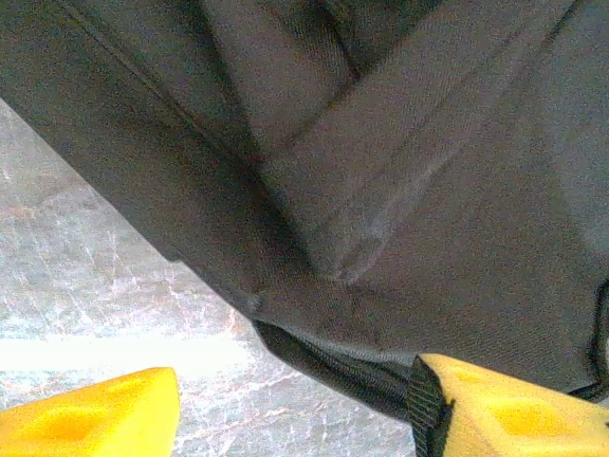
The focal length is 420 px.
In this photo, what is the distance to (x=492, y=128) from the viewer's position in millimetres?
205

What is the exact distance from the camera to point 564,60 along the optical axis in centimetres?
21.0

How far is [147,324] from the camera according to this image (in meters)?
0.240

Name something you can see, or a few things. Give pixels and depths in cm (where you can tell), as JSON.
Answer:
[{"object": "black strap", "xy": [428, 413], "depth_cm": 8.4}, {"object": "bag", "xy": [379, 127]}]

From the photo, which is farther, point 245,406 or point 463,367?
point 245,406

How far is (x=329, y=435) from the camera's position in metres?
0.317

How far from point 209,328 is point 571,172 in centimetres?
22.7

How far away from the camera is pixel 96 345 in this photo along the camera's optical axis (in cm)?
22.9

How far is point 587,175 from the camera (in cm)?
23.5

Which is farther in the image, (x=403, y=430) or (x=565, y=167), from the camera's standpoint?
(x=403, y=430)

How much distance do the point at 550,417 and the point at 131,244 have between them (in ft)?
0.692

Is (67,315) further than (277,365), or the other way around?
(277,365)

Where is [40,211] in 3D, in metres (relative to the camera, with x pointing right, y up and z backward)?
(-0.135, 0.009, -0.205)

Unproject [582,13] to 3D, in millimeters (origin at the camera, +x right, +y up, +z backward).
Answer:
(135, 105, -205)

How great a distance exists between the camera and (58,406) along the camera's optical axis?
7.0 centimetres

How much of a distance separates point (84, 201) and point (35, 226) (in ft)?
0.086

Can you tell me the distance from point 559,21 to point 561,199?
9.2cm

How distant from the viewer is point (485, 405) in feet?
0.230
